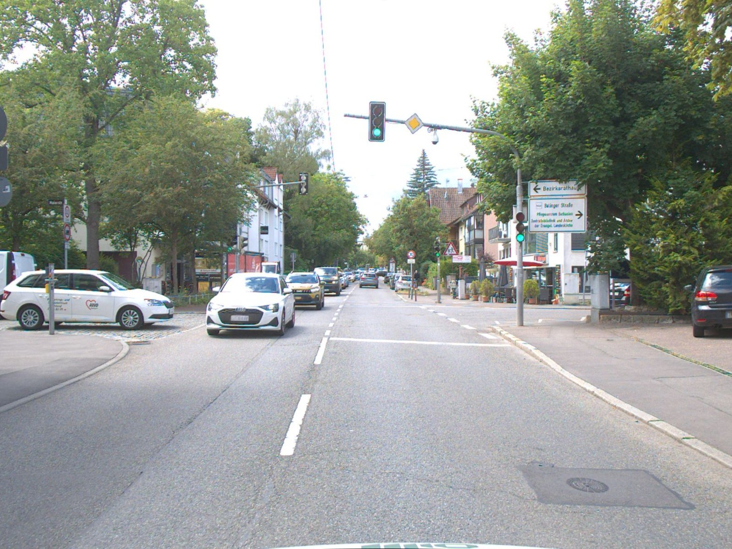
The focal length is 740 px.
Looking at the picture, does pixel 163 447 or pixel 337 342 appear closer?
pixel 163 447

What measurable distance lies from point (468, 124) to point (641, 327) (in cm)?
817

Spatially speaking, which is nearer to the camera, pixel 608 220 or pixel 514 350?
pixel 514 350

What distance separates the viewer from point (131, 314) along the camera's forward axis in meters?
18.7

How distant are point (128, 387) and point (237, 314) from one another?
7095 millimetres

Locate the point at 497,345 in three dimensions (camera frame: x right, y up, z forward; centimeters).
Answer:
(300, -153, 1680)

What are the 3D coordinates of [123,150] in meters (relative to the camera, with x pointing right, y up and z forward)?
(-9.67, 4.72, 29.66)

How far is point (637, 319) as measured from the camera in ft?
64.5

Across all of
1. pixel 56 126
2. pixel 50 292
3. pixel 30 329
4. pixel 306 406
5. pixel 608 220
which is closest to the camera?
pixel 306 406

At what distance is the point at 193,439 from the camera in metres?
6.98

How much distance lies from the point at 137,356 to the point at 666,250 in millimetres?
13495

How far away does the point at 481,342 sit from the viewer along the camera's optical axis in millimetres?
17461

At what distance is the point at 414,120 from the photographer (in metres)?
20.8

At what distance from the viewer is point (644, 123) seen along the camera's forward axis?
62.1 feet

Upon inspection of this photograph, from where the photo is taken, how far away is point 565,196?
20502 millimetres

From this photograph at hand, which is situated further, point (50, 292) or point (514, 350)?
point (50, 292)

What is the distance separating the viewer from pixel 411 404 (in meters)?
8.86

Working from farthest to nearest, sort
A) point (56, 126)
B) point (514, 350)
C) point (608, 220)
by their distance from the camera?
point (56, 126), point (608, 220), point (514, 350)

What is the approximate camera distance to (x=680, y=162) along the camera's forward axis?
20423 millimetres

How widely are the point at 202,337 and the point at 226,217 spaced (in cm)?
1353

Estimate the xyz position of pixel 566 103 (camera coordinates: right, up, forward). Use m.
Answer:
(5.40, 4.38, 19.76)

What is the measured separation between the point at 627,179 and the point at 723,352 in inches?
422

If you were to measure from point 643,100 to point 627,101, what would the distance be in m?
0.43
